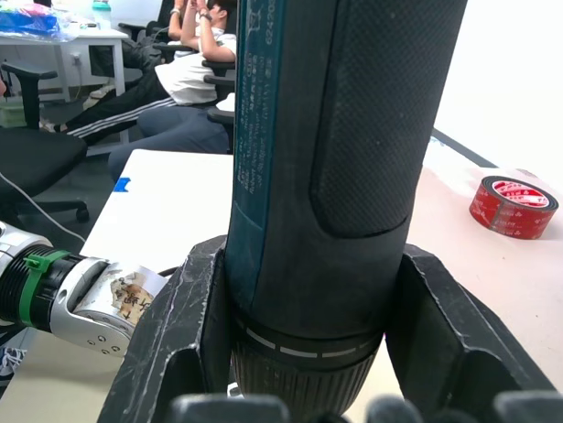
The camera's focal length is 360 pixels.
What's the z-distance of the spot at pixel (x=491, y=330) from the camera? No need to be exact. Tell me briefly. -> The depth of the spot at pixel (x=491, y=330) is 6 centimeters.
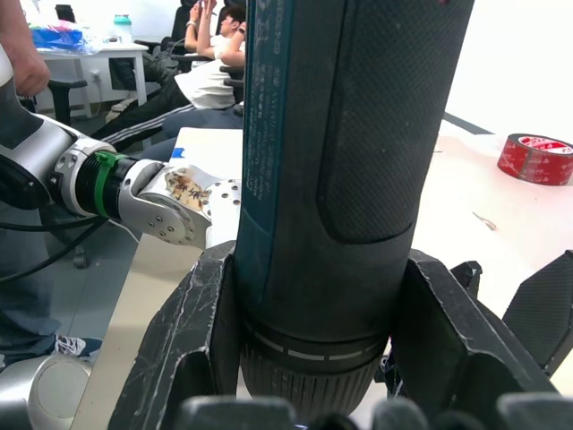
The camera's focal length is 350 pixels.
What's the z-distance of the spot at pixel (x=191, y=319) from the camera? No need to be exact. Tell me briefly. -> The depth of the spot at pixel (x=191, y=319) is 6 centimeters.
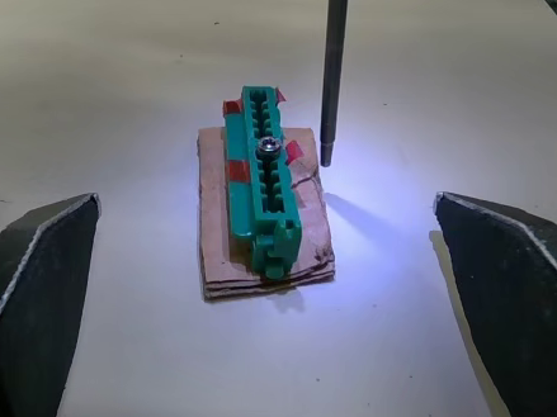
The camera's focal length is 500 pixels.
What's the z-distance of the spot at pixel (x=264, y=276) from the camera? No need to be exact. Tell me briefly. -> The depth of the spot at pixel (x=264, y=276) is 10 centimeters.
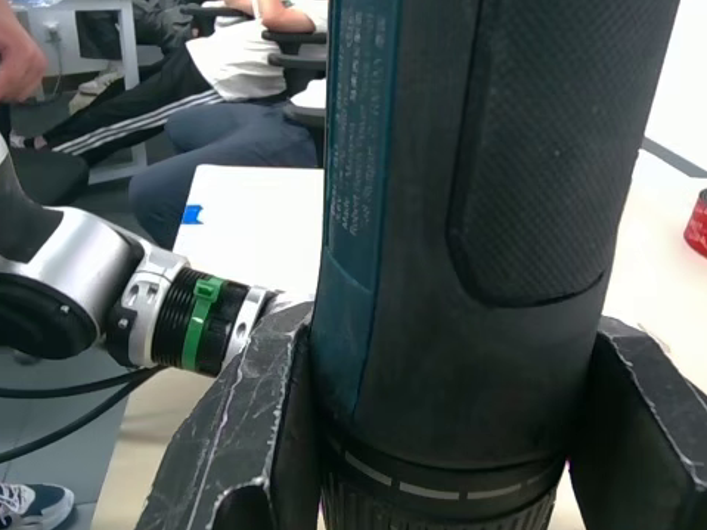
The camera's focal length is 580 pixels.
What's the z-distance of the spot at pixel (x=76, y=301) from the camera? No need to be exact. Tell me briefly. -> The depth of the spot at pixel (x=76, y=301) is 29 centimeters.
